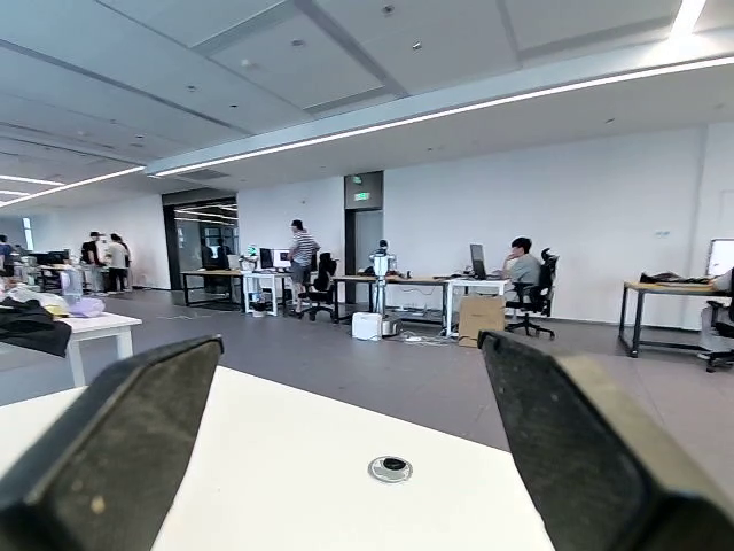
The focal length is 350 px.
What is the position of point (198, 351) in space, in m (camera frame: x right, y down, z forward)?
(-0.039, 0.011, 0.084)

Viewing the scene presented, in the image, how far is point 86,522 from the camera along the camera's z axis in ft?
0.165

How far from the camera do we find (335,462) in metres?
0.436

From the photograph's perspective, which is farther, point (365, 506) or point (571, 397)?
point (365, 506)

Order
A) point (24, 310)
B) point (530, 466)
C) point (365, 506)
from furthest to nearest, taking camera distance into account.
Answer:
point (24, 310) → point (365, 506) → point (530, 466)

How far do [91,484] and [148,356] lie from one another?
0.087 feet

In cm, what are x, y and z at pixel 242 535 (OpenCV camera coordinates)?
(-11.1, 21.6, 33.1)

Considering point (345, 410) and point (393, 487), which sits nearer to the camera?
point (393, 487)

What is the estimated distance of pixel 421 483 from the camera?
0.396 m

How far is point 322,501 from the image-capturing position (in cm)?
37.4

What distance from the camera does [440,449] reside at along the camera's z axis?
0.460 metres

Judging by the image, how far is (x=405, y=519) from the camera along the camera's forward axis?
1.144 feet

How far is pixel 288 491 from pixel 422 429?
0.680ft

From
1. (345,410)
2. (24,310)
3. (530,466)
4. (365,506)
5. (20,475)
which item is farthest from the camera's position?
(24,310)

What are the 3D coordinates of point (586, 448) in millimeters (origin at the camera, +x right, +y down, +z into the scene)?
(40, 25, 62)

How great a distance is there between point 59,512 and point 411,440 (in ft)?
1.563

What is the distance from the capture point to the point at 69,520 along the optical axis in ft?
0.155

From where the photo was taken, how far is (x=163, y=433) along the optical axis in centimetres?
7.0

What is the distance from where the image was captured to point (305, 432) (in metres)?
0.507

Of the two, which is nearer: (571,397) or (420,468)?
(571,397)

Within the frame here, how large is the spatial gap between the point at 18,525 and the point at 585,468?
86mm
